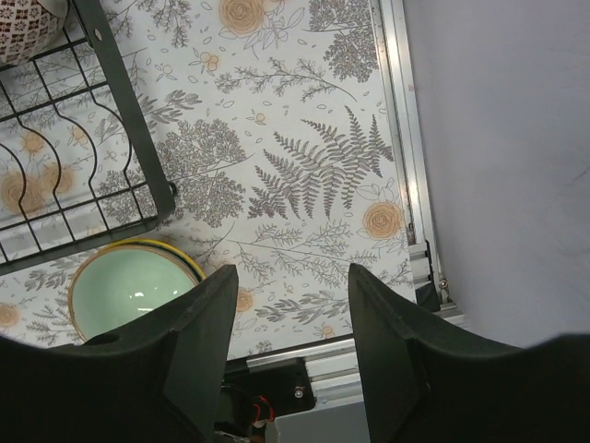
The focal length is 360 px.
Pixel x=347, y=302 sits 0.399 metres from the camera.
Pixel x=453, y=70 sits 0.281 metres from the camera.
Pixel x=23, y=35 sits 0.250 metres from the camera.
